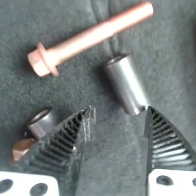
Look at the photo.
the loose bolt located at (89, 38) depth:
11 cm.
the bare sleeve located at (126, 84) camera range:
12 cm.
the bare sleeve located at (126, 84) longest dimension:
4 cm.
